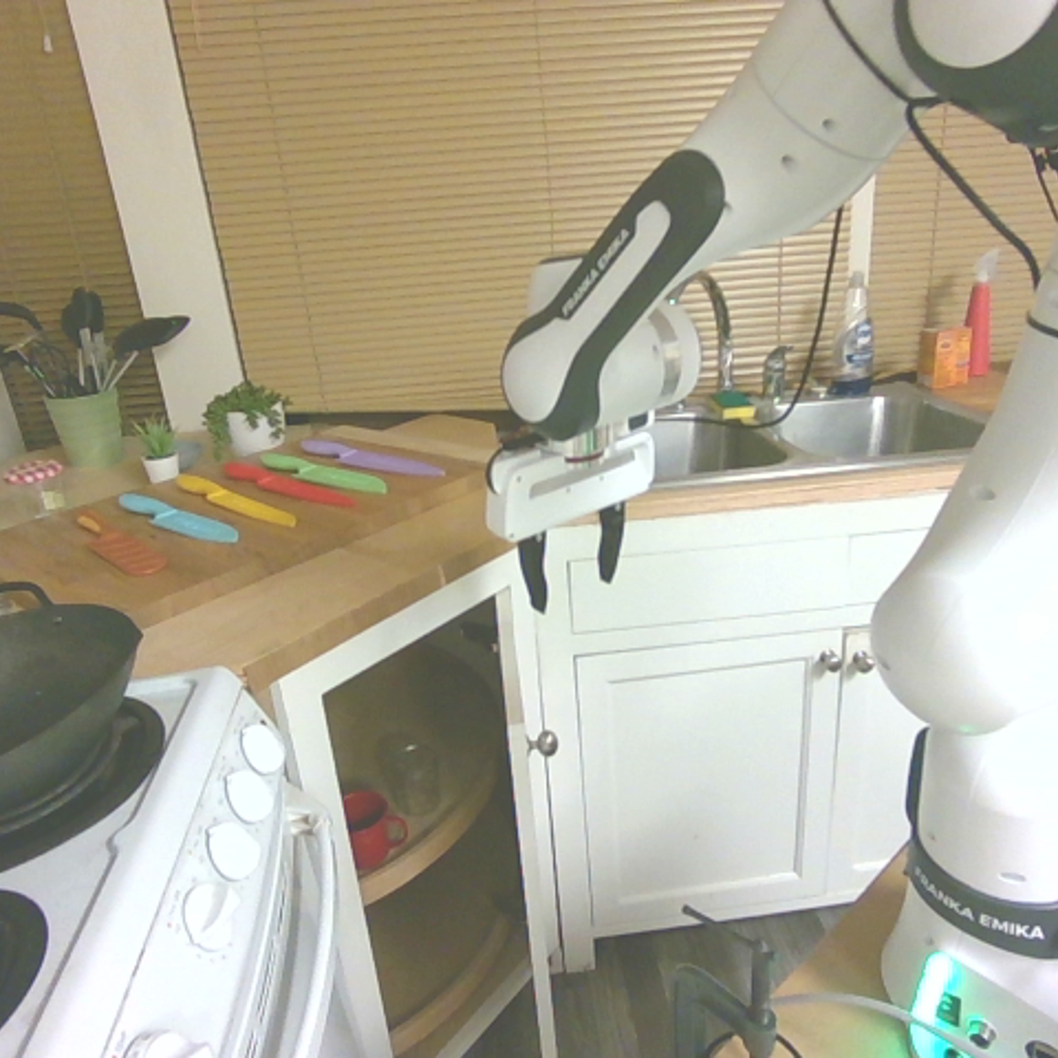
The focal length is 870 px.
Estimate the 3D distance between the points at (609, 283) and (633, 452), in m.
0.31
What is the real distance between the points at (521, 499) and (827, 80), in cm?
43.9
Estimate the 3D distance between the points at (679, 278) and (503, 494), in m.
0.29
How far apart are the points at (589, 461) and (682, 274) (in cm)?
28.1
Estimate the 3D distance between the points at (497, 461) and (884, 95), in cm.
43.5
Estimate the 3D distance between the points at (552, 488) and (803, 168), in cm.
38.9
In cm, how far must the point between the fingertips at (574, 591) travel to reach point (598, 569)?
4.1
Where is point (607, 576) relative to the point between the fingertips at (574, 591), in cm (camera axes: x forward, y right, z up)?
1.1, 3.7, 1.6
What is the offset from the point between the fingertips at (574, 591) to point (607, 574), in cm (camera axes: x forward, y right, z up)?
1.0, 3.7, 1.9
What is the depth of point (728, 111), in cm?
55.4
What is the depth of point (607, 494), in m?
0.90
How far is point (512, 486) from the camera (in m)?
0.81
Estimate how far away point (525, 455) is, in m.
0.83
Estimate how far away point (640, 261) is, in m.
0.59
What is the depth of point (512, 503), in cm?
81.9
